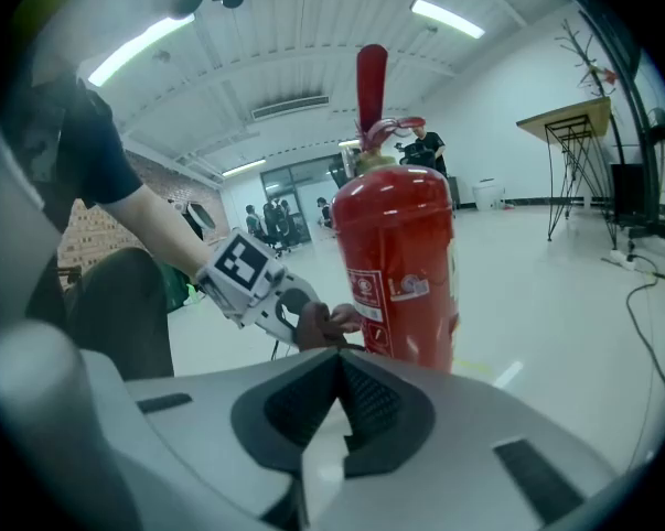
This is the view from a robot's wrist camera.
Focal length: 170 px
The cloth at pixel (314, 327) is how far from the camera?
0.2 meters
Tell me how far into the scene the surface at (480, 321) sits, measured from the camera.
0.4 meters
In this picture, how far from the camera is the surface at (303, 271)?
1.6 meters
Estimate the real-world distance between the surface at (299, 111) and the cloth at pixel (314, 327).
3.7 meters
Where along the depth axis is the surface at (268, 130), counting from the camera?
2.9 meters
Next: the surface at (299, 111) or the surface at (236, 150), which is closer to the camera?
the surface at (299, 111)
